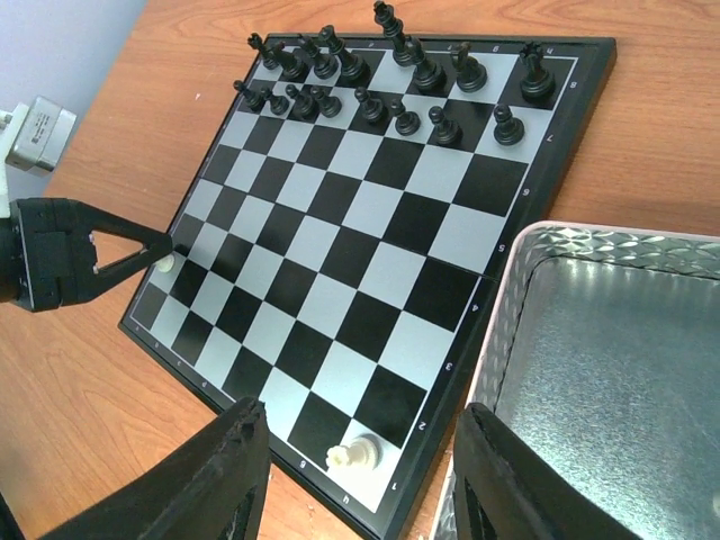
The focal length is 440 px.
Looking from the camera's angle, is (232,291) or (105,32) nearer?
(232,291)

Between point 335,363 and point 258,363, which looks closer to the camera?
point 335,363

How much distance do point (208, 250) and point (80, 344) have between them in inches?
7.35

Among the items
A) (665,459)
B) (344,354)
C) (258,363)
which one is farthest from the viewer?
(258,363)

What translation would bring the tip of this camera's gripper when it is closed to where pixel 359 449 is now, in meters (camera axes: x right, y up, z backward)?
(-0.001, -0.057, -0.121)

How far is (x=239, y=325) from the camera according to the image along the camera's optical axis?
0.960 feet

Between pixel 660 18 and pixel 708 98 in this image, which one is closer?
pixel 708 98

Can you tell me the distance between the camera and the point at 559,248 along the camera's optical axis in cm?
20.3

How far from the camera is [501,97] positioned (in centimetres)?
24.7

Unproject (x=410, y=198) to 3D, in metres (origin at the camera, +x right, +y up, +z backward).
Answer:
(0.029, 0.040, -0.257)

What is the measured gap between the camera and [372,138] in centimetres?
28.5

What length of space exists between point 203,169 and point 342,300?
0.638 feet

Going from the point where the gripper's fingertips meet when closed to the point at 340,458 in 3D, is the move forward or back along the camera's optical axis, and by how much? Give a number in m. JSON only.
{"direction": "forward", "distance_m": 0.109}

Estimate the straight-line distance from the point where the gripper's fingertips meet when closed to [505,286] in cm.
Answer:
10.9

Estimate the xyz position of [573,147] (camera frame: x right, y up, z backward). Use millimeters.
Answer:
(110, 62, -225)

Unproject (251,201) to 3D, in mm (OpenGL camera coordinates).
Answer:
(-80, 49, -325)

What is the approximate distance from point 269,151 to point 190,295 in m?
0.123

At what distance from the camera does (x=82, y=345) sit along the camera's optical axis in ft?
1.332

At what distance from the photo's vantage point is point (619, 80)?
0.233 metres

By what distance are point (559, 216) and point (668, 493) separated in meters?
0.129

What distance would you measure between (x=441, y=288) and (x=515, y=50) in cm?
14.6

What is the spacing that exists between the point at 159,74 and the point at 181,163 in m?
0.156

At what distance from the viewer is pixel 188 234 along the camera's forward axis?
35.1 cm

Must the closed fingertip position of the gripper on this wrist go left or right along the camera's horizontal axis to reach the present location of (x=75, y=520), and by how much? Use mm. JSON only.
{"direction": "left", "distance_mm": 34}

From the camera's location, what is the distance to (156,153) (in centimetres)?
44.4

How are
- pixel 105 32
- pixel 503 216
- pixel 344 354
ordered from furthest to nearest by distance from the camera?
1. pixel 105 32
2. pixel 344 354
3. pixel 503 216

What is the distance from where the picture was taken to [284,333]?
272 millimetres
